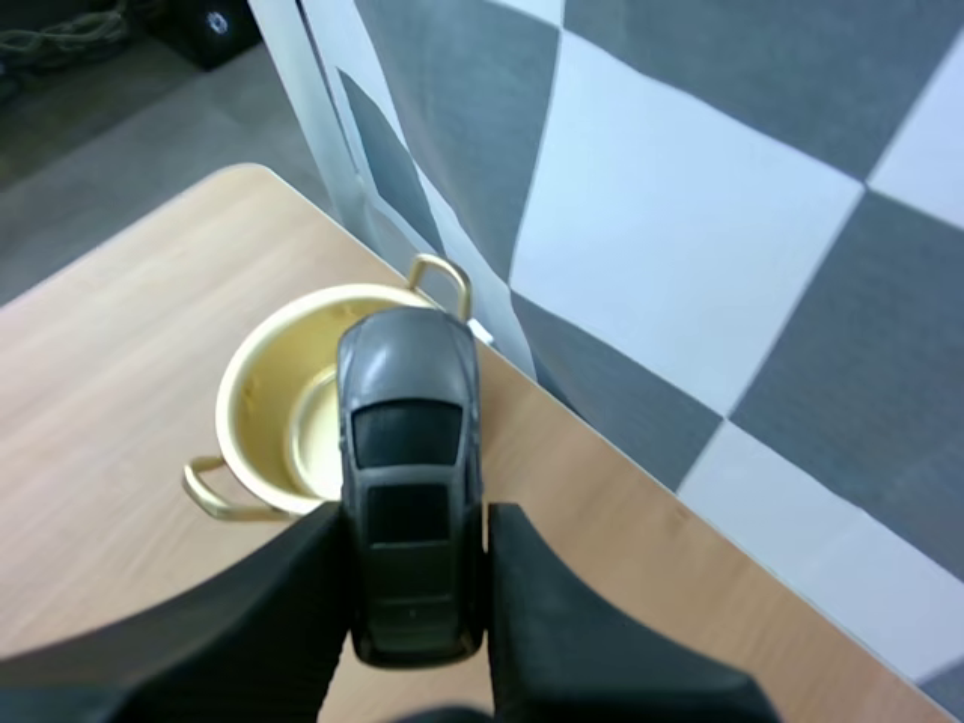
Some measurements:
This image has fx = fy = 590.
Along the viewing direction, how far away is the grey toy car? 10 centimeters
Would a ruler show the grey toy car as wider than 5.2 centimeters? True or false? False
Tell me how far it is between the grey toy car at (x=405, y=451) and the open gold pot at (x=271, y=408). 34 centimeters
